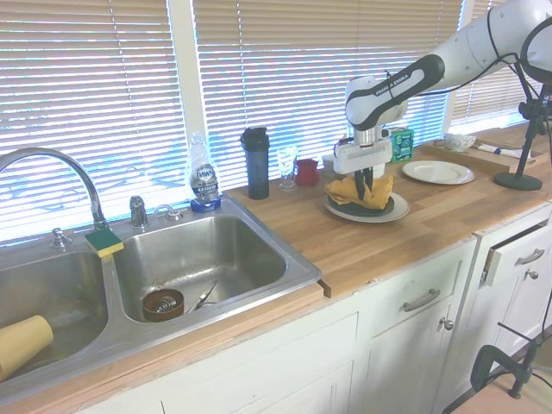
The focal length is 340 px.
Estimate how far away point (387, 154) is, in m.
1.04
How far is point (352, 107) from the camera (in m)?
0.83
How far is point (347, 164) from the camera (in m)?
0.98
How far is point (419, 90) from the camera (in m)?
0.72
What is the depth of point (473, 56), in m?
0.65
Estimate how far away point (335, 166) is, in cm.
98.1
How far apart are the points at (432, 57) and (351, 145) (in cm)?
32.5
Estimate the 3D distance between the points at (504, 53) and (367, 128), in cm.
30.0
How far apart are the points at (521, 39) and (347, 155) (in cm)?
45.9
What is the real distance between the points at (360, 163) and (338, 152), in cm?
8.3
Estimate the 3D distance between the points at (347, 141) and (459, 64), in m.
0.35
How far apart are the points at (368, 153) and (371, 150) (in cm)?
1.2
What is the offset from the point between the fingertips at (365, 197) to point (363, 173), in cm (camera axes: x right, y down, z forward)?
-1.5, -6.8, -3.9
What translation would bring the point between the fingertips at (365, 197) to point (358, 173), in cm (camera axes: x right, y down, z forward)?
-3.2, -6.8, -4.3
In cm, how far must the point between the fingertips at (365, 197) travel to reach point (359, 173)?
8.7
